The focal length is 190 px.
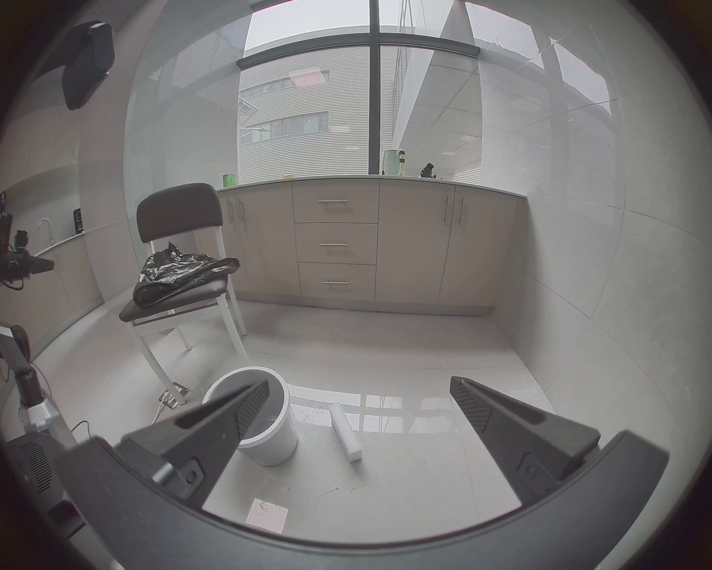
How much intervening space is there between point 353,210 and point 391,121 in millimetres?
866

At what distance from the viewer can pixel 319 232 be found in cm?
98.6

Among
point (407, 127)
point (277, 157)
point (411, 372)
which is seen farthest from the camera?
point (277, 157)

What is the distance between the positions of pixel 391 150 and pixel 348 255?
0.748m

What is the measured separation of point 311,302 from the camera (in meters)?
1.247

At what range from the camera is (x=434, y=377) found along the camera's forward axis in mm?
738

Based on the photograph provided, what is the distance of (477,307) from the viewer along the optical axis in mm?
1110

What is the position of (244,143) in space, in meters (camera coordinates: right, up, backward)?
(-0.974, 1.245, -1.281)

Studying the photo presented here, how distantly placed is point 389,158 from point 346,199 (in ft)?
1.637

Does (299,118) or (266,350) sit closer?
(266,350)

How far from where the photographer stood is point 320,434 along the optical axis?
52.8 cm

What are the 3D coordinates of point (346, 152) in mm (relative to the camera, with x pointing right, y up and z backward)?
(-72, 1014, -1276)

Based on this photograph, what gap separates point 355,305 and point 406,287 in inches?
13.28

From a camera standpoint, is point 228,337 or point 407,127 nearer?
point 228,337

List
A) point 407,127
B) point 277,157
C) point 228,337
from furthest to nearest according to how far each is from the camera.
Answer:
point 277,157 → point 407,127 → point 228,337

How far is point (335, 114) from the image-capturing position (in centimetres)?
114.8

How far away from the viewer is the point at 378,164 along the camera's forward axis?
1.173 m

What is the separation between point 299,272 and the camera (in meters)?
1.103

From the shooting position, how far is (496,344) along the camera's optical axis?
2.945 ft

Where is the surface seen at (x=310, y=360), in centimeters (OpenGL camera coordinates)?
(-21.0, -34.5, -83.7)

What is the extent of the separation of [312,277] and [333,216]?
14.66 inches

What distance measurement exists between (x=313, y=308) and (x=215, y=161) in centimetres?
137.0

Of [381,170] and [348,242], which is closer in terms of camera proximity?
[348,242]
